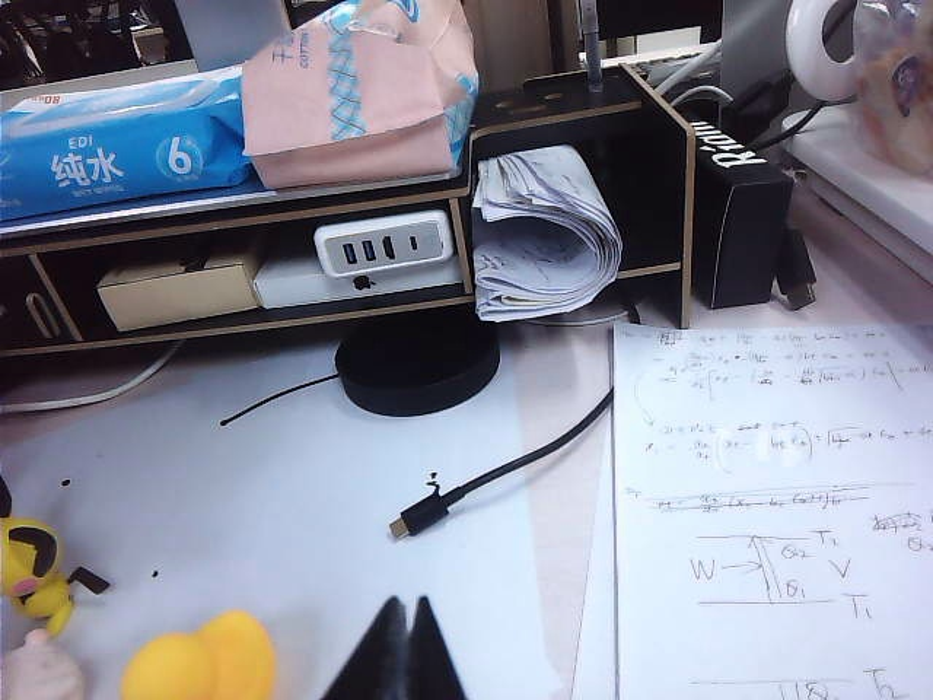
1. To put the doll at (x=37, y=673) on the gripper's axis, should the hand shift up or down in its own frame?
Down.
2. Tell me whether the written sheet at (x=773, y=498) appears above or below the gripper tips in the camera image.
Above.
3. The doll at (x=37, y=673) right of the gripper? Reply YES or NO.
NO.
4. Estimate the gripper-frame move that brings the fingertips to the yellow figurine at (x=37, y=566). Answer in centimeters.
Left 16.2cm; down 12.4cm; forward 10.9cm.
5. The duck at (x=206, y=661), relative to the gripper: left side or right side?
Left.
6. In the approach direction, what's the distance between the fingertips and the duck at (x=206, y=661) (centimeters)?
Roughly 6.8cm.
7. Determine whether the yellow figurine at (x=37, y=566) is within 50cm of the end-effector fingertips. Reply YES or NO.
YES.
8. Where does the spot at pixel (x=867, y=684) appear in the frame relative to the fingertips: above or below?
Below.
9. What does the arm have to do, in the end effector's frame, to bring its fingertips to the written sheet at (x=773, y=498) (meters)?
Right 0.132m; down 0.120m; forward 0.148m.
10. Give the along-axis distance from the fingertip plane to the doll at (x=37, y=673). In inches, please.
Roughly 2.8in.
